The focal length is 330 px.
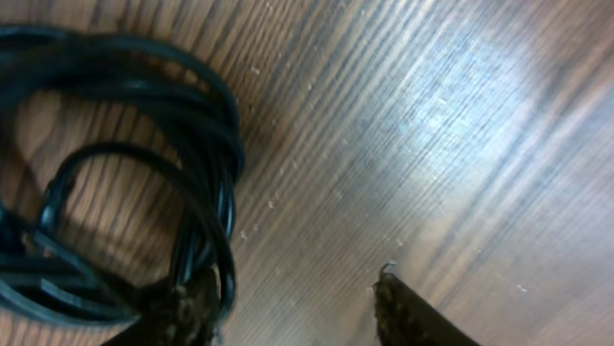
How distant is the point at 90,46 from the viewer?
3.93 inches

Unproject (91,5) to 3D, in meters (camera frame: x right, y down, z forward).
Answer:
(-0.066, -0.051, 0.098)

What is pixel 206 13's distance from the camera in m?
0.102

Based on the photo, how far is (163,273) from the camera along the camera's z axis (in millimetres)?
156

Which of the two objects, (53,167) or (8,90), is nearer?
(8,90)

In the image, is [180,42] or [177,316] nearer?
[177,316]

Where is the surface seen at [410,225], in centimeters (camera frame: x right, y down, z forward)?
(4.8, 2.4, 15.2)

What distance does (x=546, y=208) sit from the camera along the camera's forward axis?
0.504ft

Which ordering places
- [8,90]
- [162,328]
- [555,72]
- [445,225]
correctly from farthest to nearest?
[445,225]
[555,72]
[8,90]
[162,328]

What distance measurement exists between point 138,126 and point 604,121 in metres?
0.181

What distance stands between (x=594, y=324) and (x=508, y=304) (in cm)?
6.6

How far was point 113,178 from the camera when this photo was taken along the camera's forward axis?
0.128 meters

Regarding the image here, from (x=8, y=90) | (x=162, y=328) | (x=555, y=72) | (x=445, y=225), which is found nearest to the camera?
(x=162, y=328)

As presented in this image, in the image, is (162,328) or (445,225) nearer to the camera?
(162,328)

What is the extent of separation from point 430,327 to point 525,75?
10.3cm

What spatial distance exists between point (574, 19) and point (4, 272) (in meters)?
0.219

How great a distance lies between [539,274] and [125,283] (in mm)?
209

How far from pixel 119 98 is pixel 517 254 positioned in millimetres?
191

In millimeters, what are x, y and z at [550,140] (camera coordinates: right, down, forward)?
(100, -13, 135)

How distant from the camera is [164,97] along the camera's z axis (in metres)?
0.109

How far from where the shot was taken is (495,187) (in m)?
0.145

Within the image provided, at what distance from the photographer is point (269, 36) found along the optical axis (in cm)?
10.7

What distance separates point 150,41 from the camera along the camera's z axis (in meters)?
0.104
